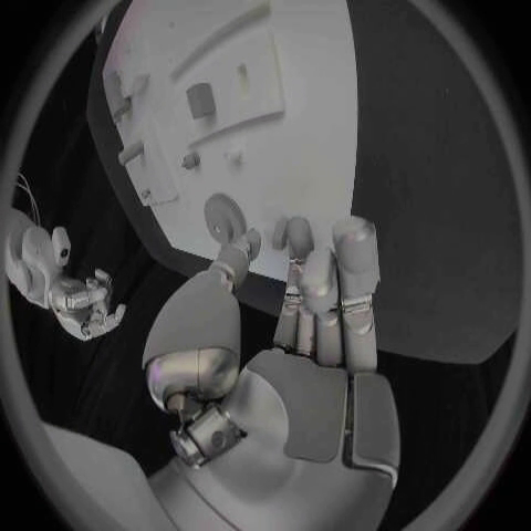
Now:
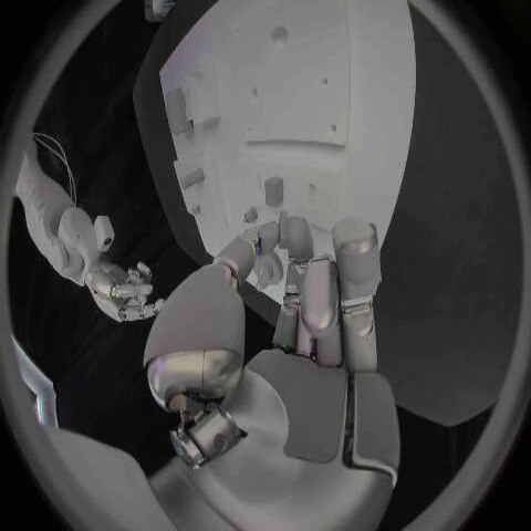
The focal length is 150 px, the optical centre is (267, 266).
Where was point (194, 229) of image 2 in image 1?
[155, 225]
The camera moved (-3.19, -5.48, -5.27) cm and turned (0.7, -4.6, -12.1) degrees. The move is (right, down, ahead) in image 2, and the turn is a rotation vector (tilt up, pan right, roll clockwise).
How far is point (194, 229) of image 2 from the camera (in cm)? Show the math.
Same point in image 1: (155, 225)
Lens distortion: too large to triangulate
Depth ≈ 41.0 cm
